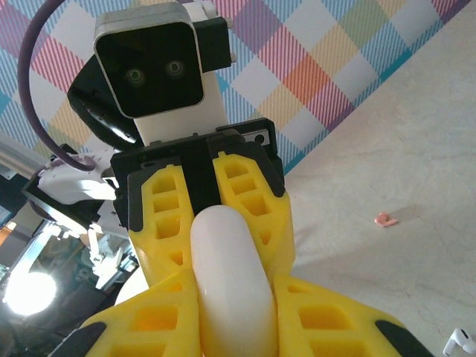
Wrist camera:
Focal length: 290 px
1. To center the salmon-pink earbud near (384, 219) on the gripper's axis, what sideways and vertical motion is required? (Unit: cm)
right 22.6, down 17.7
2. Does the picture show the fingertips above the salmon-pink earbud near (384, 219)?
no
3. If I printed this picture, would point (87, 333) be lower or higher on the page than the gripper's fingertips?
lower
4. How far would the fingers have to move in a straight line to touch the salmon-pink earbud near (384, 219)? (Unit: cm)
41.9
